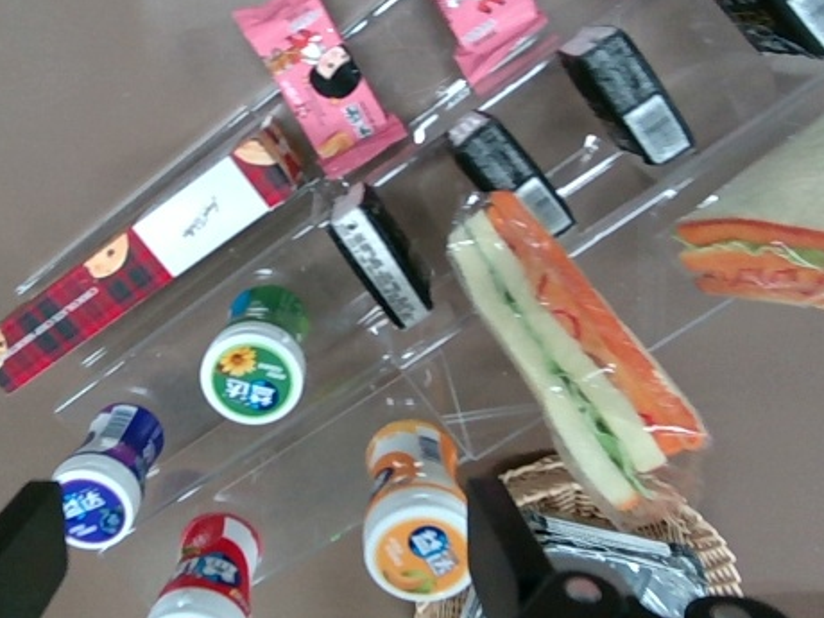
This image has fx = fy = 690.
The sandwich located at (617, 412) — left of the gripper or not?
Nope.

How far to go forward till I'm level with the sandwich located at (617, 412)?
13.3 centimetres.

